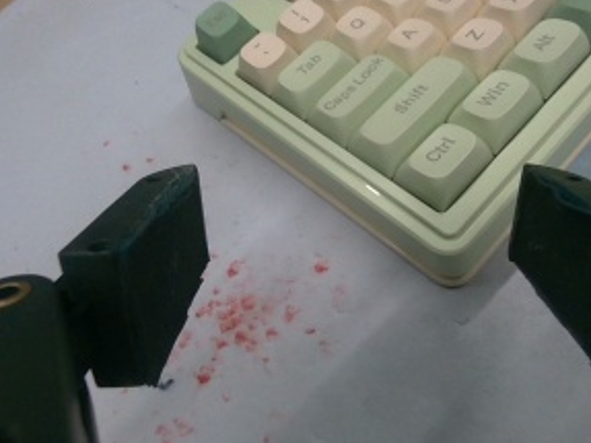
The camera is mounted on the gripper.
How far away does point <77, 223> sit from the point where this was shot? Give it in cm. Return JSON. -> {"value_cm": 19.9}
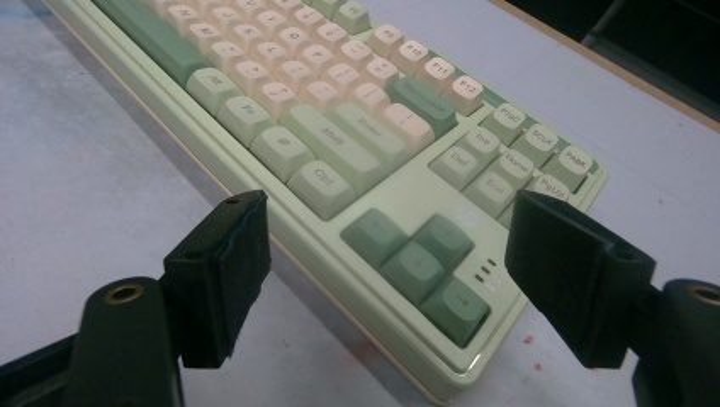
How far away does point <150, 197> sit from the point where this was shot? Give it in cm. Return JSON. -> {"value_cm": 15.2}
